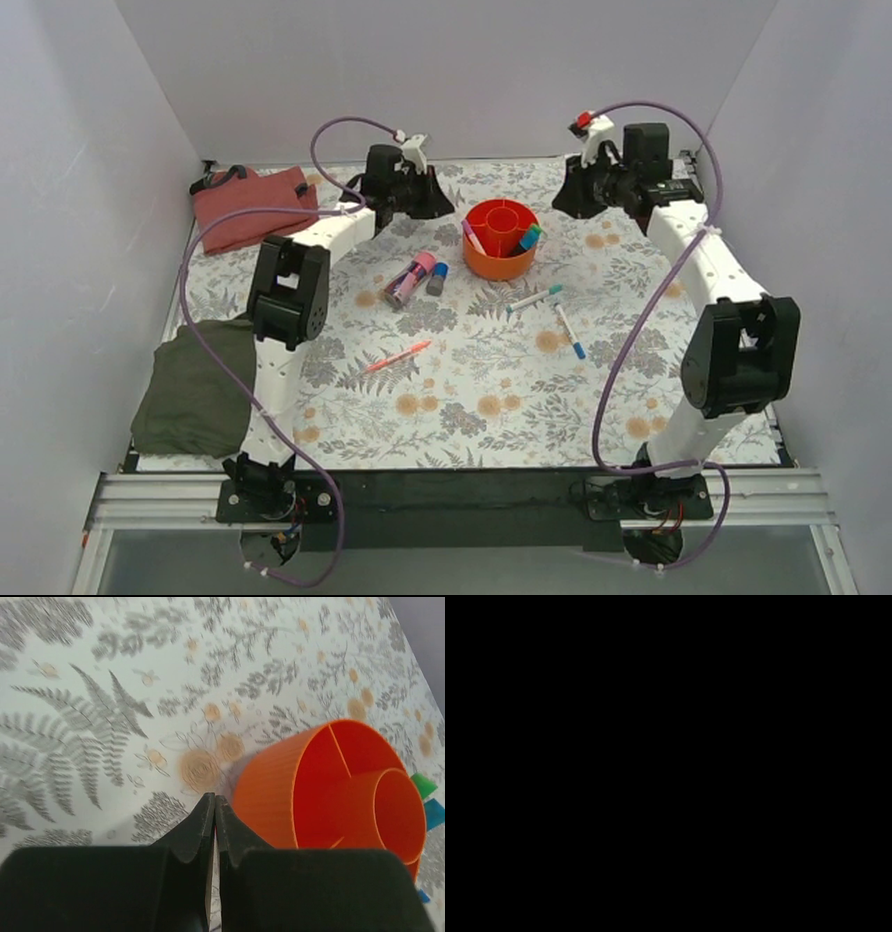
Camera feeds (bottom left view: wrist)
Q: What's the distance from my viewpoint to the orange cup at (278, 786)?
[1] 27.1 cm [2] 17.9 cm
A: [2] 17.9 cm
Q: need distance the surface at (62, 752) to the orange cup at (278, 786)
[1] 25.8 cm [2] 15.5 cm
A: [2] 15.5 cm
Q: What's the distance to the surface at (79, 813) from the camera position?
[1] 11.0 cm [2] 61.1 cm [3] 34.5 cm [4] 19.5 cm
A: [4] 19.5 cm
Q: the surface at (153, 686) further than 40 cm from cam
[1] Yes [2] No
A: [2] No
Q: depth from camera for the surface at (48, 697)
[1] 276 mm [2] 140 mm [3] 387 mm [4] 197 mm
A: [4] 197 mm
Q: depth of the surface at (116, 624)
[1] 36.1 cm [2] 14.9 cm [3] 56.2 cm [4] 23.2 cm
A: [4] 23.2 cm
